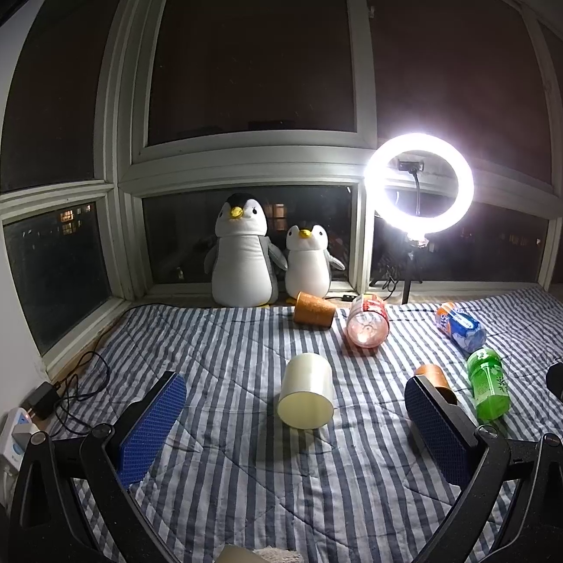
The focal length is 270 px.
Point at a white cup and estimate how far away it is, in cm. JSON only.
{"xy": [306, 396], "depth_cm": 31.4}
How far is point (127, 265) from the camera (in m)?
0.713
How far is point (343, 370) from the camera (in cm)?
45.0
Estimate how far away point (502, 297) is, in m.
0.649
